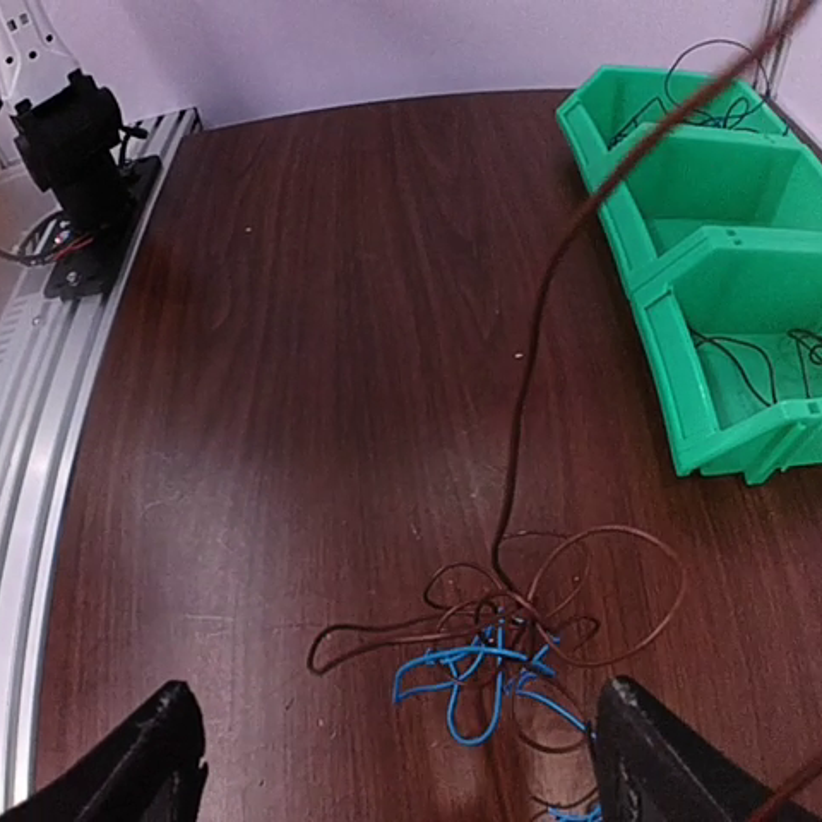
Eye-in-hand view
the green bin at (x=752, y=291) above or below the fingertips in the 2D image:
above
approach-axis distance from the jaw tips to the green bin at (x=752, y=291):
0.25m
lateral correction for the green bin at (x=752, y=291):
right
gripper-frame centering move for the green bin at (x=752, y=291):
right: 0.22m and up: 0.03m
